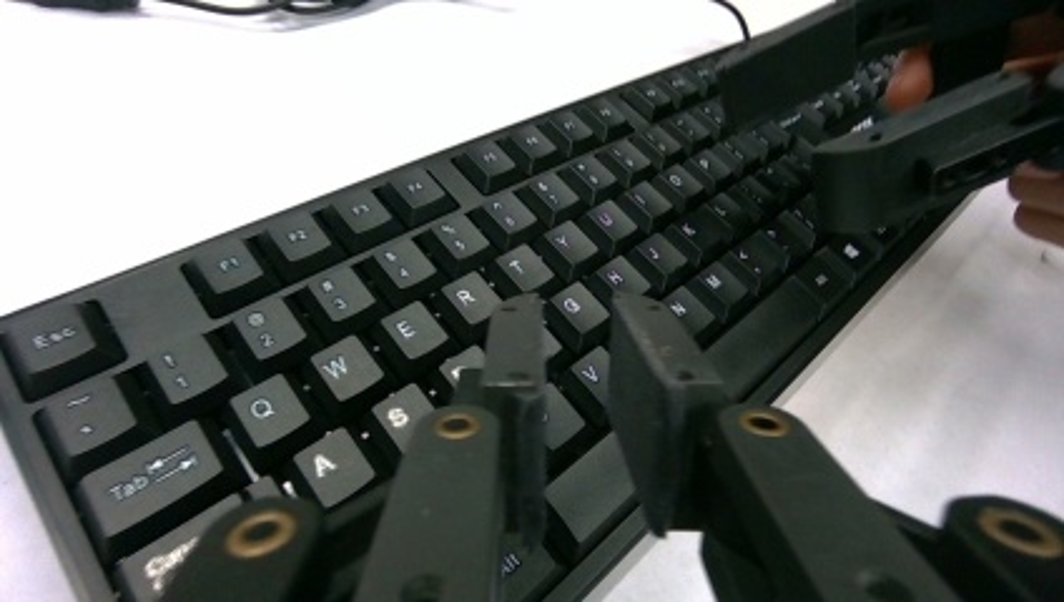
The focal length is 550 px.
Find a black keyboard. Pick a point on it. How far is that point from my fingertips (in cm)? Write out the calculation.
Where the fingertips would meet: at (578, 337), depth ~ 11.4 cm
Black keyboard: at (219, 382), depth ~ 12.1 cm
Ahead = object depth - fingertip depth = 12.1 - 11.4 = 0.7 cm
Right of the fingertips ~ -8.0 cm
Down from the fingertips ~ 1.1 cm
Distance = sqrt(ahead**2 + right**2 + down**2) = sqrt(0.7**2 + (-8.0)**2 + 1.1**2) = 8.1 cm
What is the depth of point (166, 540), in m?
0.104
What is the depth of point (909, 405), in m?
0.188
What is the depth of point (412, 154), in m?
0.208
